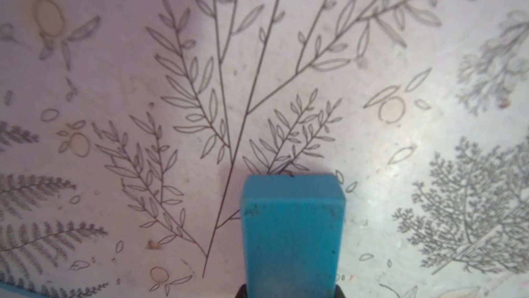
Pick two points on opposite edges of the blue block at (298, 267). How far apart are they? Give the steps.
Real span ≈ 2.8 cm
Edge pixels: (246, 267), (337, 267)
Apparent span = 337 − 246 = 91 px
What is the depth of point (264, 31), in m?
0.06
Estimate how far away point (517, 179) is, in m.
0.07
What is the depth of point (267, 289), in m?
0.07
